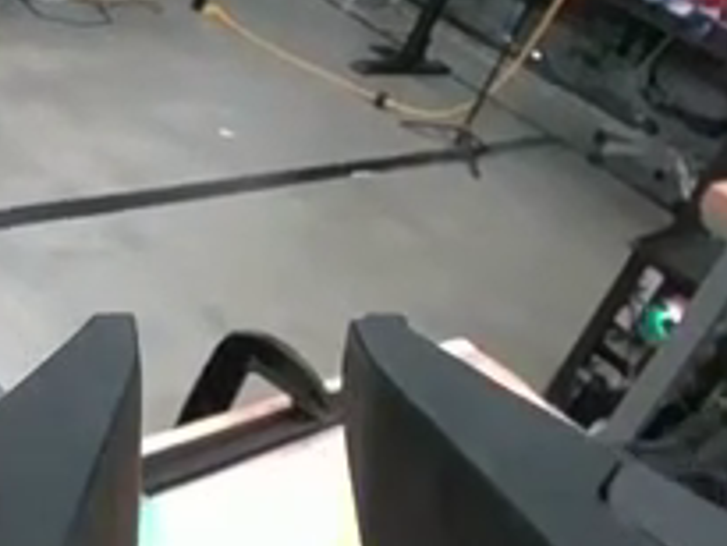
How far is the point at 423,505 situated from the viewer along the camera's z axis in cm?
8.8

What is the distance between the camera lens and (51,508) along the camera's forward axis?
6.7cm

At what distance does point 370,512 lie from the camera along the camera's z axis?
100 millimetres

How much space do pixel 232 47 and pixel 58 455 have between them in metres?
4.257

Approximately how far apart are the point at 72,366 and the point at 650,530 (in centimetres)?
4.4

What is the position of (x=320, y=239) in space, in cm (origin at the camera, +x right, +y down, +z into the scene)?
(-13.0, -9.6, 320.8)

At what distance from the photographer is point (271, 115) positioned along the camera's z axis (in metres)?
3.824

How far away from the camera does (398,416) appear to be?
0.091 m

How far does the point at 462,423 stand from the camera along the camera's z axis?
0.085 m

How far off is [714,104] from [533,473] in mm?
4290

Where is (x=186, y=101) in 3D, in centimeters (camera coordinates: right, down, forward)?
(-57.6, -55.3, 364.4)

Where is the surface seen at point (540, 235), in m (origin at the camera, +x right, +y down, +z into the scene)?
(0.553, -0.131, 3.948)

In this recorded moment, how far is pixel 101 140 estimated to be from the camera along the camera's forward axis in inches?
123.04

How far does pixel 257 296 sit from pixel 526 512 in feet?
8.968

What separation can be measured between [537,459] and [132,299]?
2518 millimetres

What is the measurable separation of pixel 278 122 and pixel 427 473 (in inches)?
147.73

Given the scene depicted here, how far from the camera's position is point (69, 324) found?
2.346 metres

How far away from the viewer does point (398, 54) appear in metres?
4.823
